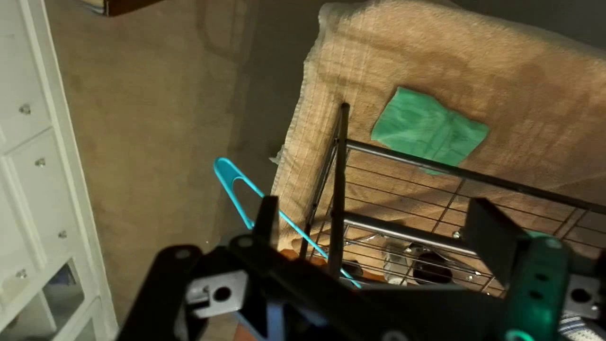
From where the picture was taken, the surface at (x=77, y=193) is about 174.5 cm away.
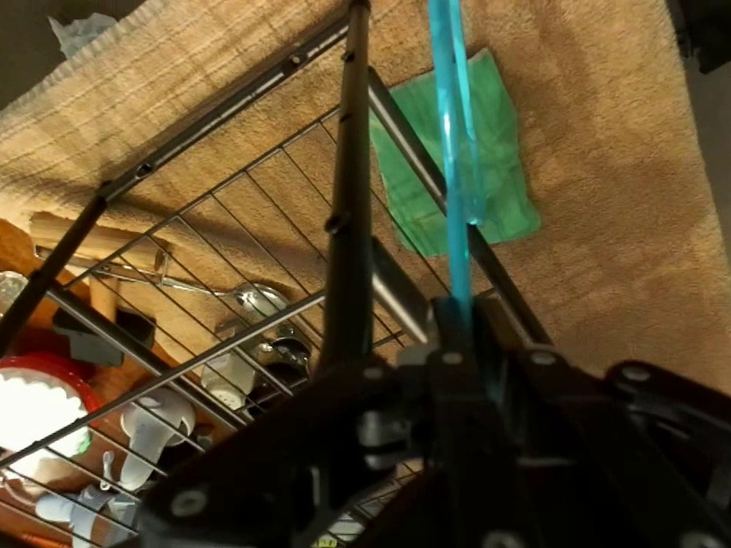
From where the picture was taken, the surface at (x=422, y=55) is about 44.4 cm away.
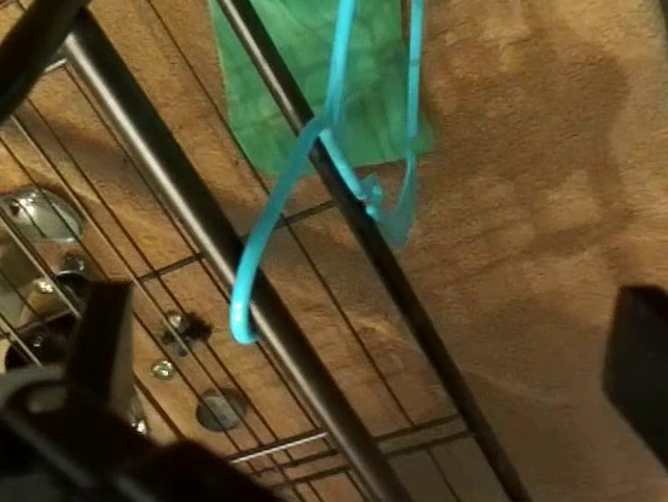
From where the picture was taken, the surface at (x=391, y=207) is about 65.9 cm away.
